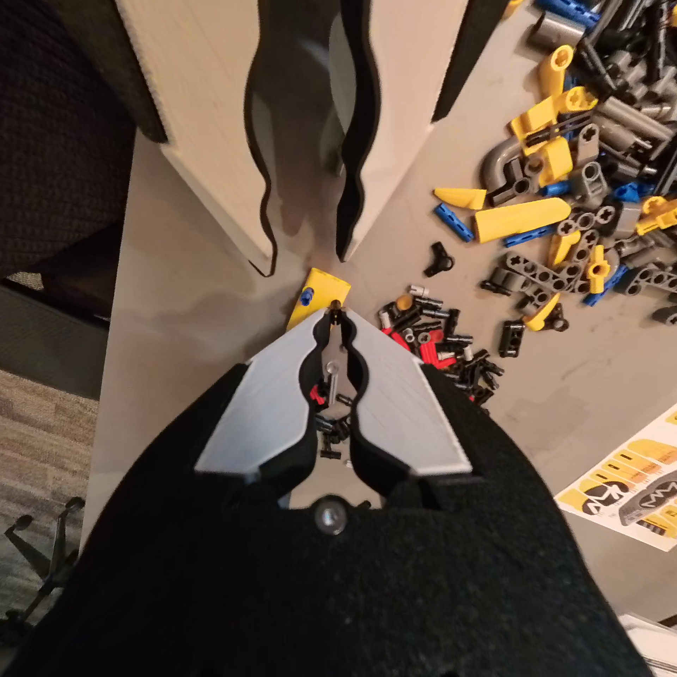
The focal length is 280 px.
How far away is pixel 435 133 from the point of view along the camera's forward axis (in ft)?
0.419

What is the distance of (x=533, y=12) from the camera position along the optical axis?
10.9cm

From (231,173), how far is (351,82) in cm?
5.4

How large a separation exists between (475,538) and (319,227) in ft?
0.456

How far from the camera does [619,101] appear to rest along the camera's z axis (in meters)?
0.111

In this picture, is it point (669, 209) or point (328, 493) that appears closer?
point (669, 209)

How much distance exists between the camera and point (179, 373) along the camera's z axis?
193mm

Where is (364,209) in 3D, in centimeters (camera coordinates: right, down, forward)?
(0.9, -4.7, 10.4)

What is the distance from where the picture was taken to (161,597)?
0.043 m

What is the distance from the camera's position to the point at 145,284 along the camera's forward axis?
16.6 centimetres

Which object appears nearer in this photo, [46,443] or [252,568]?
[252,568]

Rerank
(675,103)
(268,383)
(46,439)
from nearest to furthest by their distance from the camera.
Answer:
(268,383) < (675,103) < (46,439)

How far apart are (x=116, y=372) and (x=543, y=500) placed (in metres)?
0.237

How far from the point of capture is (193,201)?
14.5 cm

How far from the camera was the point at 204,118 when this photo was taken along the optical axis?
0.216ft

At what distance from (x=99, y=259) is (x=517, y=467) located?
30.8 cm

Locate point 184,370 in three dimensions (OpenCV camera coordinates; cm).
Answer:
(-10.3, 2.1, 19.1)

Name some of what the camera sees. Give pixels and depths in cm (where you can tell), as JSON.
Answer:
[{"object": "sticker sheet", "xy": [622, 494], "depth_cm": 22.0}, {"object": "small black pin", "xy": [335, 311]}, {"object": "yellow beam", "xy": [322, 289], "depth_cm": 15.5}]
